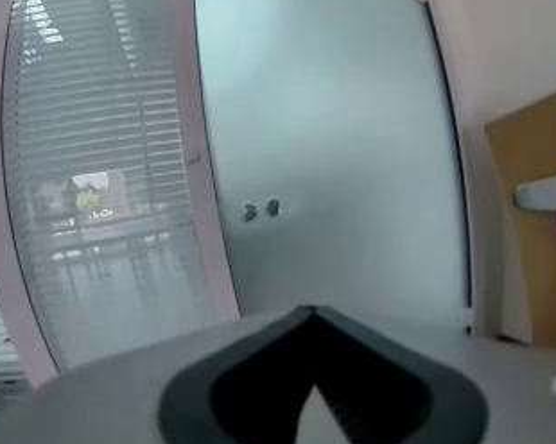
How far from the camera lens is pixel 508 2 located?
1.864 ft

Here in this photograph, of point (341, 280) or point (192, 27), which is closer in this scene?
point (192, 27)

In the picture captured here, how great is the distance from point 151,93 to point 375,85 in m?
0.60

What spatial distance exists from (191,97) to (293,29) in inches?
12.91

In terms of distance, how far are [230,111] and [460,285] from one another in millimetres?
1000

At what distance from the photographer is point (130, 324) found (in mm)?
524

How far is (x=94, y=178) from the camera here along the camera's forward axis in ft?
1.54

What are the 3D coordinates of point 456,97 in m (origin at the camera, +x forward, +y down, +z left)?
(0.770, -0.426, -0.634)

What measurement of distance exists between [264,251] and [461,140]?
78.0 cm

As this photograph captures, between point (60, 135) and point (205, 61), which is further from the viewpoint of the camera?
point (205, 61)

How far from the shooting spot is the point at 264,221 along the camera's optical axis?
613 millimetres

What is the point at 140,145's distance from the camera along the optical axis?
493 millimetres

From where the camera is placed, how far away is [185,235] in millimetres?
546

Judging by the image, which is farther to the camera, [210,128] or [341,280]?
[341,280]

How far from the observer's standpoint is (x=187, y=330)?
566mm

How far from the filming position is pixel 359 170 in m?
0.69

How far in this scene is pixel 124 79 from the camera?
0.46m

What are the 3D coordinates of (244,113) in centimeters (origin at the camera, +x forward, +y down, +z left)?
(56.7, -24.0, 7.7)

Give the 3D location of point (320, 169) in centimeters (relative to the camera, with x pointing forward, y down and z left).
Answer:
(64.6, -12.9, -10.3)

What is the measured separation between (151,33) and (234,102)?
237 millimetres

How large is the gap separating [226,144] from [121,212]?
258 mm
